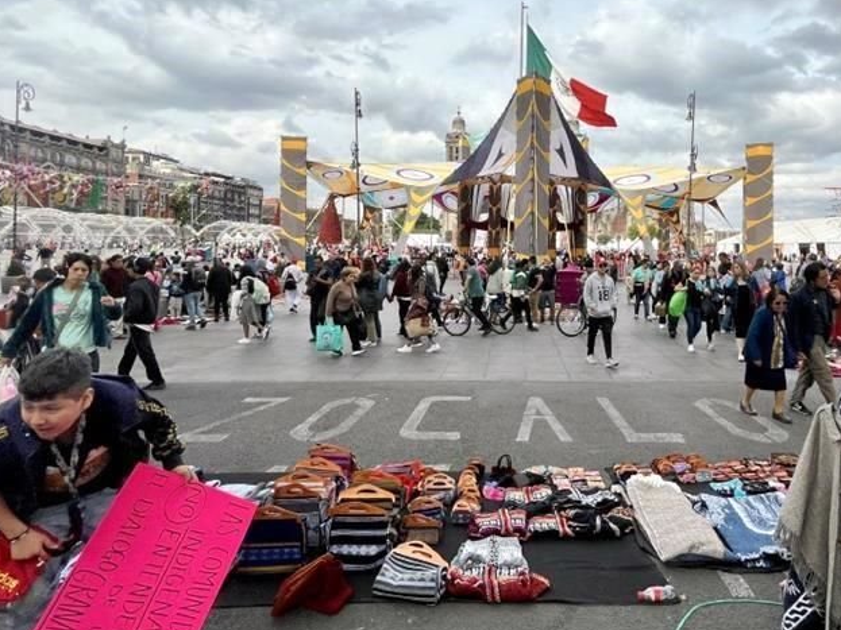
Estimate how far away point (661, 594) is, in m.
3.637
